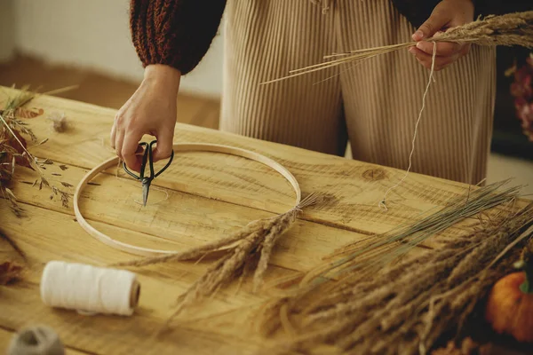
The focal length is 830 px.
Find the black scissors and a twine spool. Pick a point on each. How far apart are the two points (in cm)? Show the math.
Black scissors: at (142, 169), depth ~ 113.4 cm
Twine spool: at (89, 288), depth ~ 94.0 cm
Offset across the image ~ 13.9 cm
Depth offset = 113.4 - 94.0 = 19.4 cm
Straight-line distance = sqrt(offset across the image**2 + depth offset**2) = sqrt(13.9**2 + 19.4**2) = 23.9 cm
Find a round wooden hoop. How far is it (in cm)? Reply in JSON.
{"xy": [177, 148], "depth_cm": 126.7}
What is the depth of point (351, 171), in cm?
123.7
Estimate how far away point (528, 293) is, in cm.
93.4
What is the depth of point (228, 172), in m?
1.23
